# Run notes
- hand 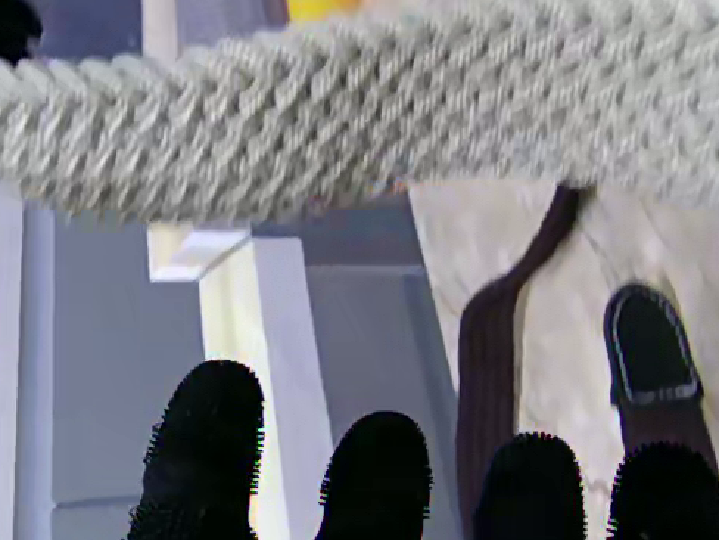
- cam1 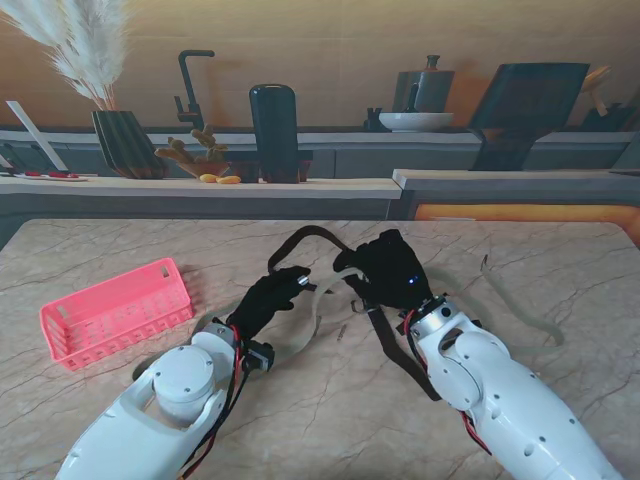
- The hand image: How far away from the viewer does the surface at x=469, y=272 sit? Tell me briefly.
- Roughly 18.3 inches.
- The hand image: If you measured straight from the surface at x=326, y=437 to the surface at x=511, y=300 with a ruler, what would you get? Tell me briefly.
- 5.8 inches or so.
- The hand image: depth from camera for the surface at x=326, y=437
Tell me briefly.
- Roughly 18.0 inches from the viewpoint.
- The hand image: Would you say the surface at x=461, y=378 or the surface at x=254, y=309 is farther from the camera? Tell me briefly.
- Looks like the surface at x=254, y=309.
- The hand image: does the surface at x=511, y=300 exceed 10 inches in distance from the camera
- yes
